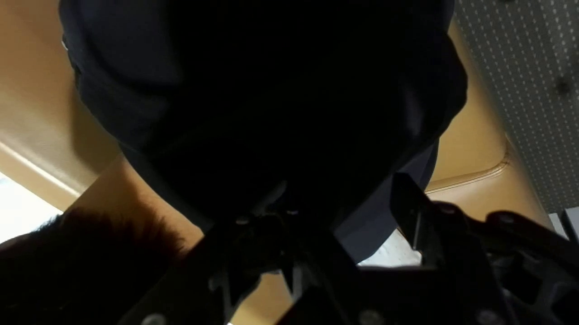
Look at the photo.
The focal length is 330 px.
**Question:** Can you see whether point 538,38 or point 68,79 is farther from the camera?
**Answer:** Point 538,38.

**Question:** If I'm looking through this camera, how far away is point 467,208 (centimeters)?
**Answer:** 98.2cm.

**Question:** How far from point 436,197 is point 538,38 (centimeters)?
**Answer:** 64.6cm.

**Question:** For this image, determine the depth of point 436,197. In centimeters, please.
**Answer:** 99.2cm.

